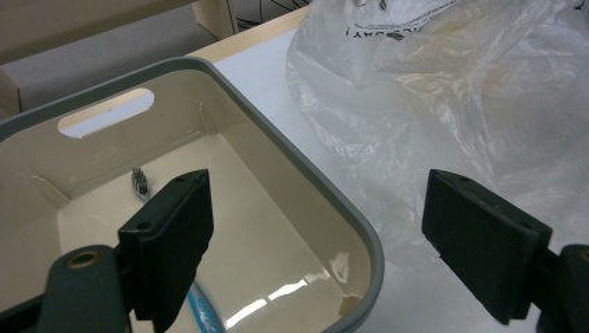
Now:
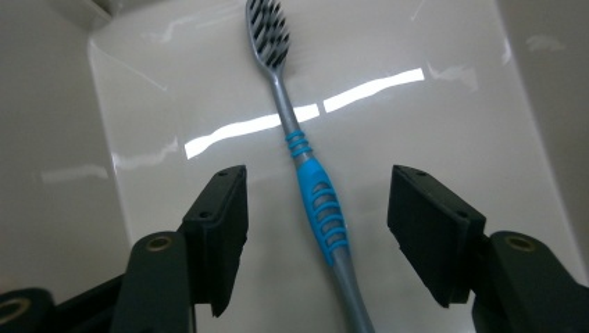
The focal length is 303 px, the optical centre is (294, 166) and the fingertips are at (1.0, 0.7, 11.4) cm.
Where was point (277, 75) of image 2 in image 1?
[144, 193]
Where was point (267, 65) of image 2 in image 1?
[140, 194]
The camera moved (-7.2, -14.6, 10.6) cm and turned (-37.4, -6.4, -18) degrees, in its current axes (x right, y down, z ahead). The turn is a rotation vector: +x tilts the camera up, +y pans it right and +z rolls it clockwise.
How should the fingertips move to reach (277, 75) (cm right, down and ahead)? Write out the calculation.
Match in image 1: (144, 193)
Lens distortion: small
With the camera's turn undone = (144, 193) rotated by (37.4, 6.4, 18) degrees = (190, -74)
Disparity in y = -74 - 75 = -149 px
Pixels from centre = -74 - 166 = -240 px
Depth = (focal length * move down - pixels from centre * move ahead) / disparity = (303 * (-14.6) - (-240) * 10.6) / (-149) = (-4423.8 - (-2544)) / (-149) = -1879.8 / (-149) = 12.6 cm
Right of the camera = (x - centre x) * depth / focal length = (277 - 294) * 12.6 / 303 = -0.7 cm
Down from the camera = (y - centre y) * depth / focal length = (75 - 166) * 12.6 / 303 = -3.8 cm
Offset = (right, down, depth) - fingertips = (-0.7, -3.8, 12.6) - (1.0, 0.7, 11.4) = (-1.7, -4.5, 1.2) cm
Between the fingers? no
